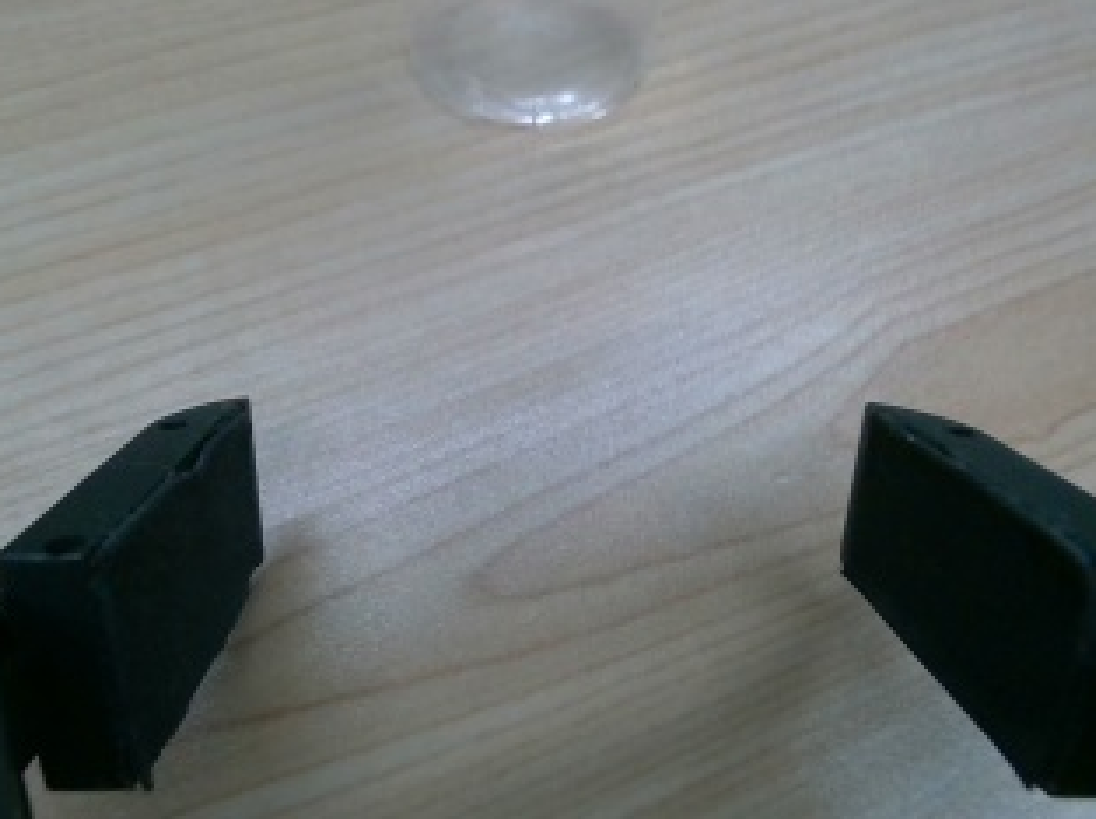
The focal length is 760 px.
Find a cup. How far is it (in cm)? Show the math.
Position in the image: (526, 47)
Edges: (411, 52), (646, 52)
Size in pixels = 646 − 411 = 235 px
Physical size ≈ 4.9 cm
Distance from the camera = focal length × physical size ÷ size in pixels = 760 × 4.9 ÷ 235 = 15.8 cm
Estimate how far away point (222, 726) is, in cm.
9.5
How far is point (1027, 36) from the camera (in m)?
0.17
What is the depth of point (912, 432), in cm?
8.1
